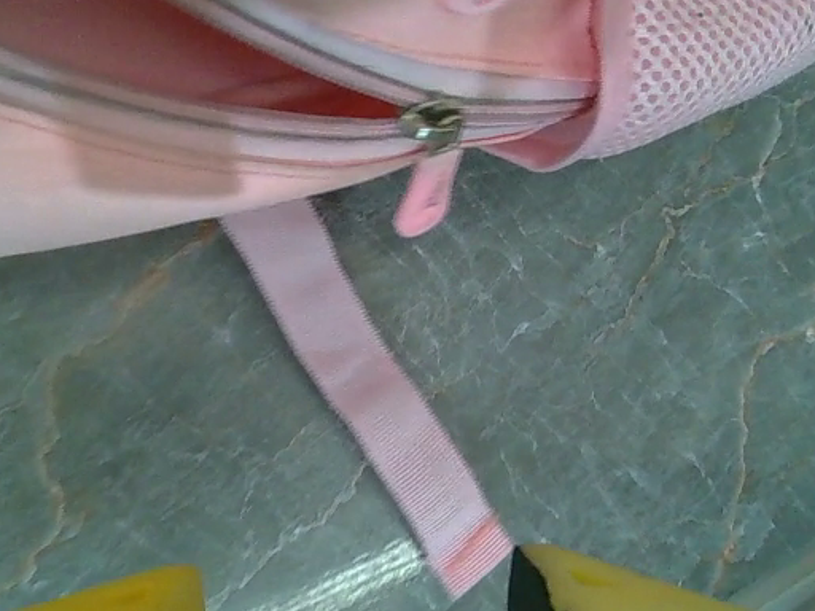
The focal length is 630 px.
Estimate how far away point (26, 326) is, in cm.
16.5
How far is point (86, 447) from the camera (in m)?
0.168
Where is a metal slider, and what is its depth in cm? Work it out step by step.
Position in the image: (432, 120)
Edges: (407, 136), (462, 115)
Size in pixels = sqrt((462 - 407)**2 + (136 - 115)**2) = 59 px
Actual size ~ 1.2 cm
Depth = focal length * actual size / size in pixels = 630 * 1.2 / 59 = 12.8 cm
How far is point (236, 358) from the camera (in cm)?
18.1
